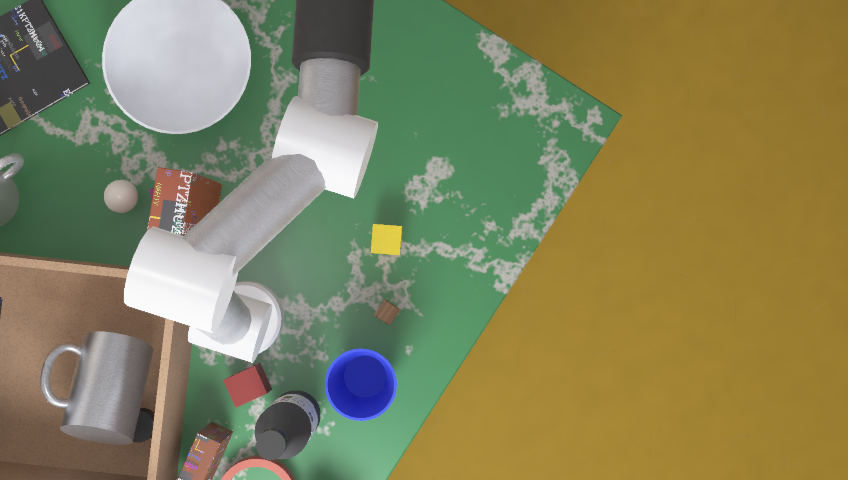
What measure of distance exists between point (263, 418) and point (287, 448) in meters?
0.050

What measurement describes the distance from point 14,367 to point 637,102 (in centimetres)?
115.1

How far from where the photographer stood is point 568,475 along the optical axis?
201.3 centimetres

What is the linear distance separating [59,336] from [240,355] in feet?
0.916

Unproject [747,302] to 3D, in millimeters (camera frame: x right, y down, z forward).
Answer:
(569, 110, 2019)

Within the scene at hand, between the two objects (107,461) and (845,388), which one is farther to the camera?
(845,388)

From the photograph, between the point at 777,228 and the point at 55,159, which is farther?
the point at 777,228

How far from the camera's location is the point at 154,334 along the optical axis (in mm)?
1390

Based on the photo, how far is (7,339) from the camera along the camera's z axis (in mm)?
1390

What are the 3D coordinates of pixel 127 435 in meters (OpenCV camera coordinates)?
(-0.335, 0.221, 1.295)

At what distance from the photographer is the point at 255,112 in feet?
4.589

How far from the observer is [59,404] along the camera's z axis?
1.293 metres

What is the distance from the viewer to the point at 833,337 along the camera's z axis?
6.620ft

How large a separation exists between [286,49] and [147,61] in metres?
0.169

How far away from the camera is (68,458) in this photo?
1.387 meters

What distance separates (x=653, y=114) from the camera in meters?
2.025

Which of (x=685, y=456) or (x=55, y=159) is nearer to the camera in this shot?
(x=55, y=159)
